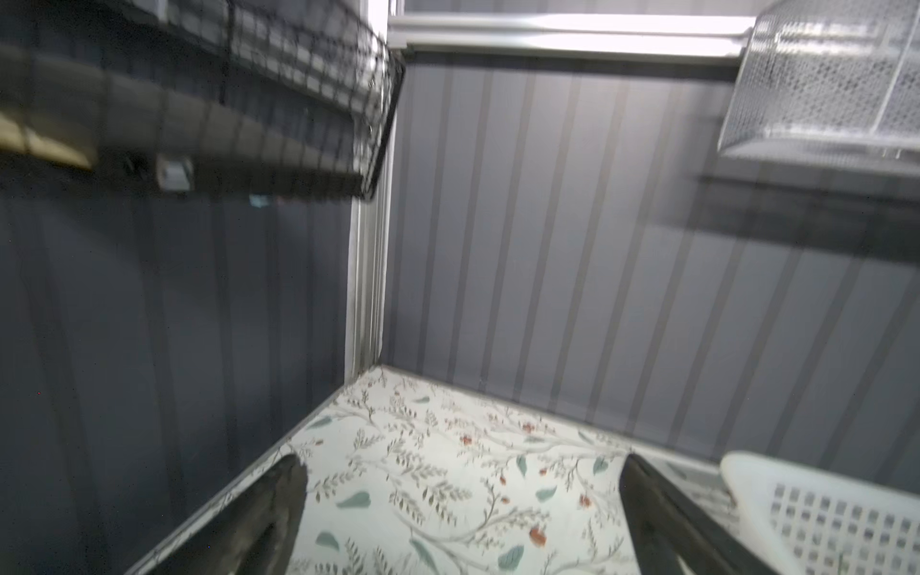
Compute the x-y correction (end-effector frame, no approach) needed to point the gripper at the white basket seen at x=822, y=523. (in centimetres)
Right by 31.1 centimeters, down by 20.5 centimeters

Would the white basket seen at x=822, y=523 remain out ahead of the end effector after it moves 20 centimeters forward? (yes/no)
No

